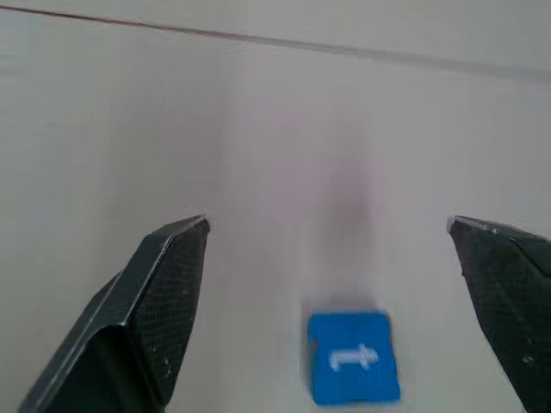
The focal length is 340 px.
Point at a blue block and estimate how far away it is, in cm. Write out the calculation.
Position in the image: (350, 348)
Opposite edges: (311, 360), (393, 356)
Size in pixels = √((393 − 311)² + (360 − 356)²) = 82 px
Physical size ≈ 3.0 cm
Distance from the camera = focal length × physical size ÷ size in pixels = 340 × 3.0 ÷ 82 = 12.4 cm
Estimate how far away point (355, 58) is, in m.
0.168
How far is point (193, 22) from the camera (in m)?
0.161
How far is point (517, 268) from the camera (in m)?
0.070
